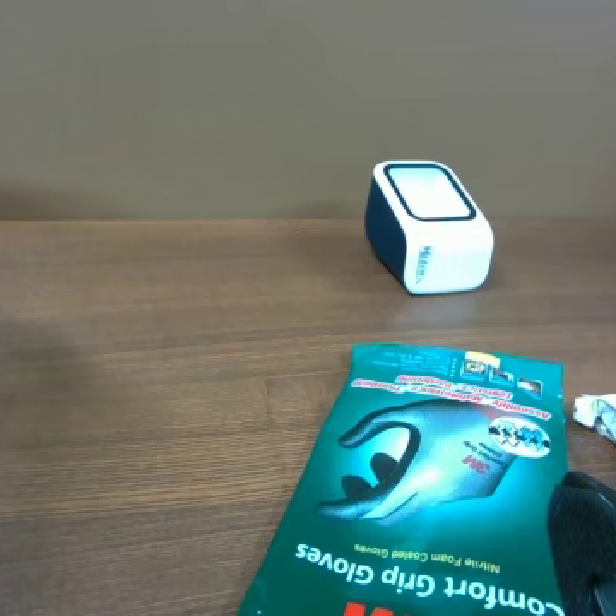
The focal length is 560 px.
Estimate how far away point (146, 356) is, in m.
0.396
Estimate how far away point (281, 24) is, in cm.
52.2
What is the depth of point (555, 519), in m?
0.091
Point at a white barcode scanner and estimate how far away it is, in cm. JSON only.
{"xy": [428, 230], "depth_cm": 47.9}
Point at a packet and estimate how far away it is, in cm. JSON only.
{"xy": [413, 533], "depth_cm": 25.8}
